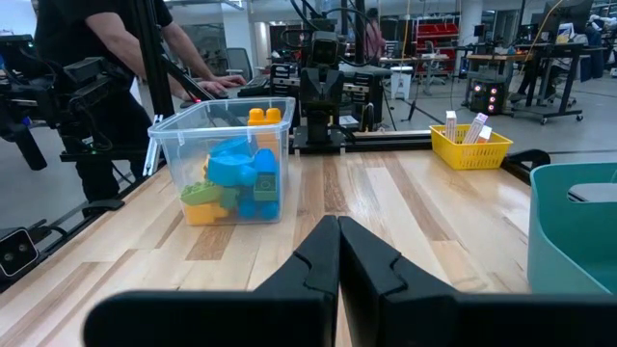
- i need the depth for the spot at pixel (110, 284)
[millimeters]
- Looks like 352mm.
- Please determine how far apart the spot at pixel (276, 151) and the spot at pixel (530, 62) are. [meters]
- It's about 5.182m.
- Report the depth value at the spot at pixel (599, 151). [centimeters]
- It's roughly 303.4cm from the lens.
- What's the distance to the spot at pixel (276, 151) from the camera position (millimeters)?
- It's 416mm away.
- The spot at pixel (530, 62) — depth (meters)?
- About 4.272m.
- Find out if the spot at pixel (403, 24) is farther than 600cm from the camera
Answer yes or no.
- No
